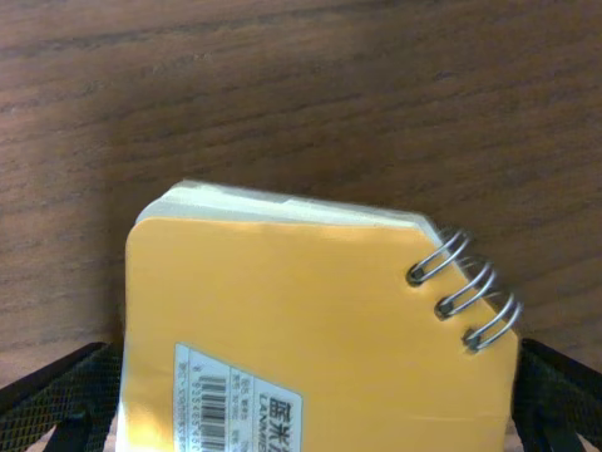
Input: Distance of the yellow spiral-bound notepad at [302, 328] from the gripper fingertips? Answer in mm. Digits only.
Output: 23
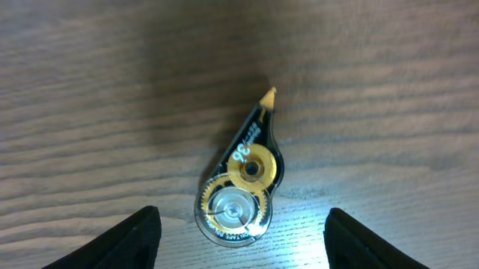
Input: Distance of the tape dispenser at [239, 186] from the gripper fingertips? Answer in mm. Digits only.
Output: 48
